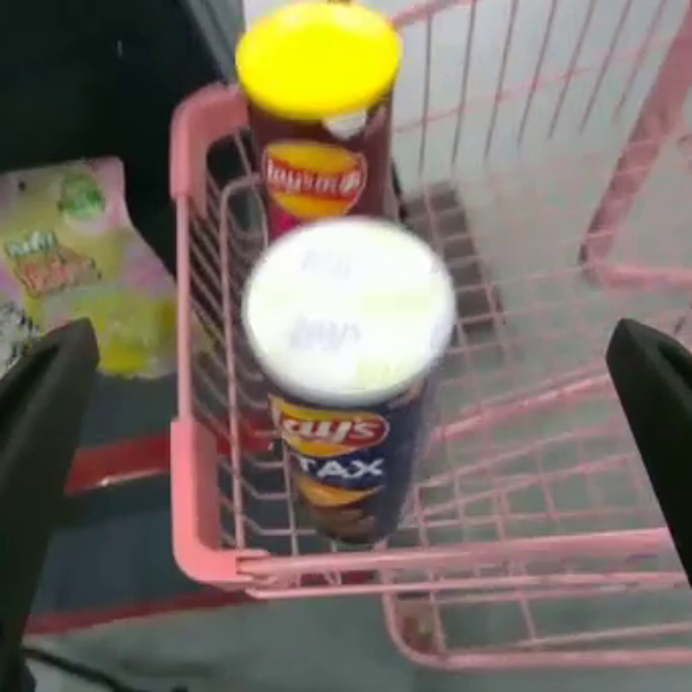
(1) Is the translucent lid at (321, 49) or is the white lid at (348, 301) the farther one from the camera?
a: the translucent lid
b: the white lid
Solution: a
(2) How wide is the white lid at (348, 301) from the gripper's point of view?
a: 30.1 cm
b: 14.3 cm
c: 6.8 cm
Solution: c
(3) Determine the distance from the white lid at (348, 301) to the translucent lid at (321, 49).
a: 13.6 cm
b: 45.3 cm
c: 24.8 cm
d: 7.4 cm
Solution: a
